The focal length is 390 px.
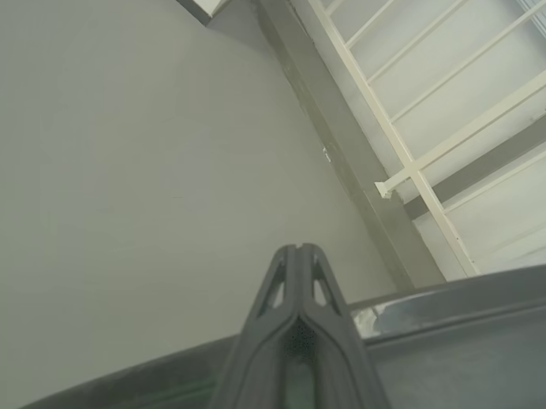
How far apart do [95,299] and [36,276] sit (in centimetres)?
9.1

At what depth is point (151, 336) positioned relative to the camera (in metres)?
0.664

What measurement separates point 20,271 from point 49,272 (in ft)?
0.126

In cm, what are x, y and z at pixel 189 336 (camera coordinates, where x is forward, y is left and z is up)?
(69.8, 14.3, -23.1)

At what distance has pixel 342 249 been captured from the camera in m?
1.073

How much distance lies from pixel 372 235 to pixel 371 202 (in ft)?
0.334

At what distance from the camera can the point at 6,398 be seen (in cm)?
51.8

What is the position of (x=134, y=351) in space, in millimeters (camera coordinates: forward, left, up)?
(633, 215, -231)

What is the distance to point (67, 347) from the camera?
0.586 meters

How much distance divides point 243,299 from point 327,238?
34.4 cm

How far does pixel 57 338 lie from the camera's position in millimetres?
584

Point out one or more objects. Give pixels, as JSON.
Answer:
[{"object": "cream railing", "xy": [515, 93]}]

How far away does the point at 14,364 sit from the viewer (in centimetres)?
54.0

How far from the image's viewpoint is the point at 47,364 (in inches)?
22.09

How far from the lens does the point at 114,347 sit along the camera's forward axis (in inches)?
24.45
